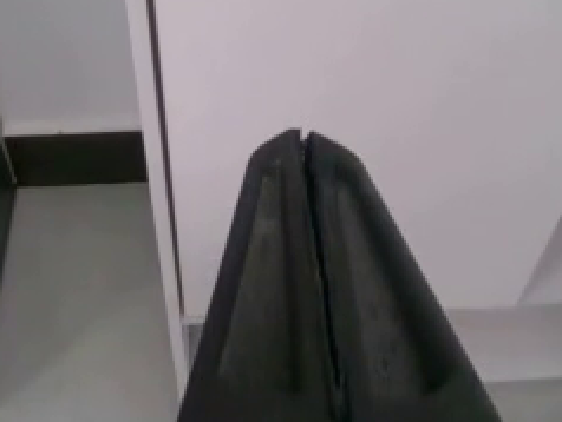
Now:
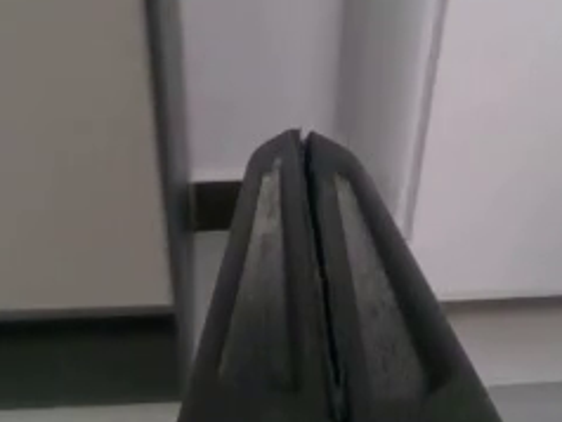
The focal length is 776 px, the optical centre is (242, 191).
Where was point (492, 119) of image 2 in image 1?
[255, 131]
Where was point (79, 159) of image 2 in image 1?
out of view
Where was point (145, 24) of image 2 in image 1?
out of view
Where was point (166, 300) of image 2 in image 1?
out of view
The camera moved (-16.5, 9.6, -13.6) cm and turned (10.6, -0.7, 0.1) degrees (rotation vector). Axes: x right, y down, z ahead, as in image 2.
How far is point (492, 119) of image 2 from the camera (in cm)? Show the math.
In image 1: (255, 131)
Lens distortion: small
With the camera's turn undone = (255, 131) rotated by (-10.6, 0.7, -0.1) degrees = (265, 275)
Shift in x = 265 - 492 = -227 px
Pixels from centre = 265 - 242 = 23 px
Depth = (focal length × move right - pixels from centre × move ahead) / shift = (776 × (-16.5) - 23 × (-13.6)) / (-227) = (-12804 - (-312.8)) / (-227) = -12491.2 / (-227) = 55.0 cm
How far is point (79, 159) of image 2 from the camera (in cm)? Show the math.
In image 1: out of view, so can't triangulate
Depth ≈ 54.8 cm
